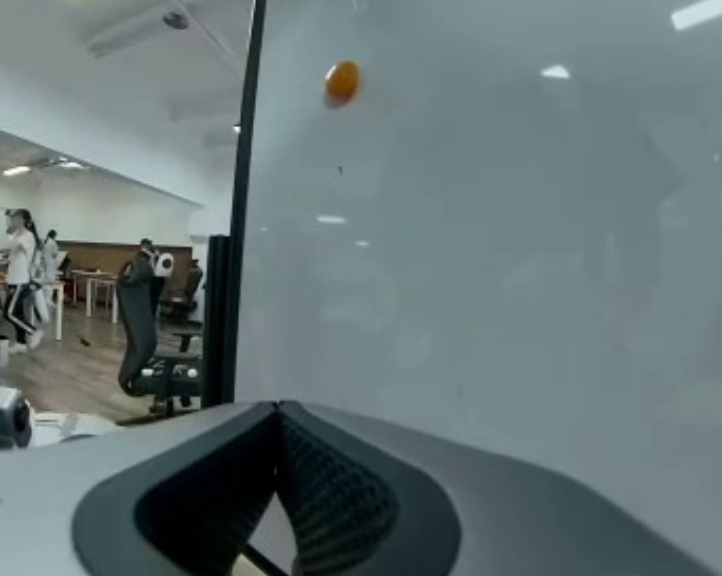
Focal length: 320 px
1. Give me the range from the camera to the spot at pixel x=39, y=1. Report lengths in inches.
Depth: 46.9 in.
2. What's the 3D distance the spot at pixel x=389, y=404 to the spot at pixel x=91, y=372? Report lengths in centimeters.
Estimated: 312.1 cm.
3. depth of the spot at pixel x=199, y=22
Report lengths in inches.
Depth: 75.2 in.
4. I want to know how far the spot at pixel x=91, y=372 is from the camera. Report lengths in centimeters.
That's 215.0 cm.
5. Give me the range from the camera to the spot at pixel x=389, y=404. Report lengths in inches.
The spot at pixel x=389, y=404 sits about 8.0 in away.
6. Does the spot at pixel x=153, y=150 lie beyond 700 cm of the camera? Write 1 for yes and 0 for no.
0
